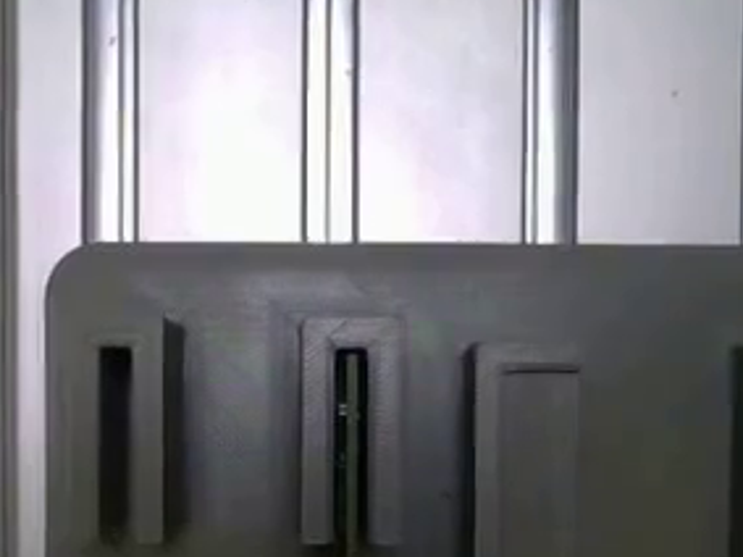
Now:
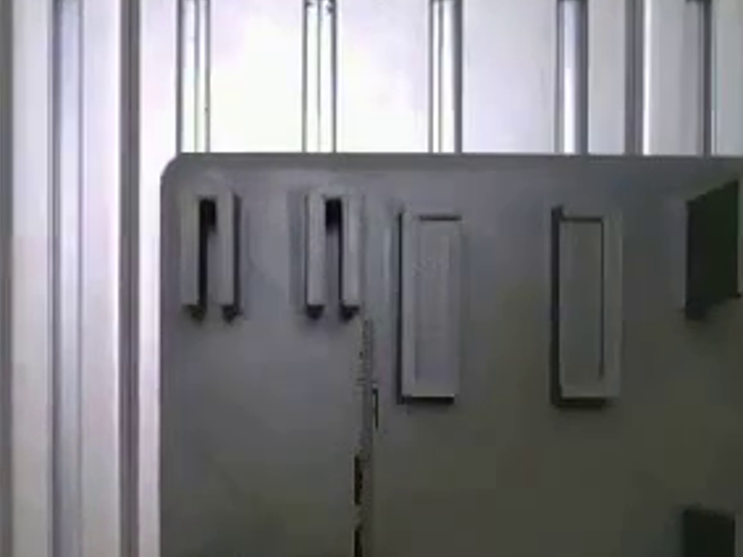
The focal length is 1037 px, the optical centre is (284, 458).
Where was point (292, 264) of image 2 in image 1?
[276, 447]
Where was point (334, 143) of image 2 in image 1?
[355, 212]
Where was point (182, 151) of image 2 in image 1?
[89, 230]
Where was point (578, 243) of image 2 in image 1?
out of view
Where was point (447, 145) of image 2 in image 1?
[549, 224]
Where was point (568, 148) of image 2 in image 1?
out of view
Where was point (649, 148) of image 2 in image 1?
out of view
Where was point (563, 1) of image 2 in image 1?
out of view
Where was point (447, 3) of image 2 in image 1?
out of view
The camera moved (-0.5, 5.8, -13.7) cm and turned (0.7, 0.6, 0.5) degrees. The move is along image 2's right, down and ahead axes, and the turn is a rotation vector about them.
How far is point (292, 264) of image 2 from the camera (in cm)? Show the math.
In image 1: (276, 447)
Lens distortion: small
Corrected for the turn = (276, 447) rotated by (-0.7, -0.6, -0.5) degrees = (265, 460)
Disparity in y = 460 - 264 = 196 px
Pixels from centre = 460 - 458 = 2 px
Depth = (focal length * move down - pixels from centre * move ahead) / disparity = (1037 * 5.8 - 2 * (-13.7)) / 196 = (6014.6 - (-27.4)) / 196 = 6042 / 196 = 30.8 cm
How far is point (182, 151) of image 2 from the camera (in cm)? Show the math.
In image 1: (89, 230)
Lens distortion: small
Corrected for the turn = (89, 230) rotated by (-0.7, -0.6, -0.5) degrees = (76, 245)
Disparity in x = 76 - 182 = -106 px
Pixels from centre = 76 - 284 = -208 px
Depth = (focal length * move right - pixels from centre * move ahead) / disparity = (1037 * (-0.5) - (-208) * (-13.7)) / (-106) = (-518.5 - 2849.6) / (-106) = -3368.1 / (-106) = 31.8 cm
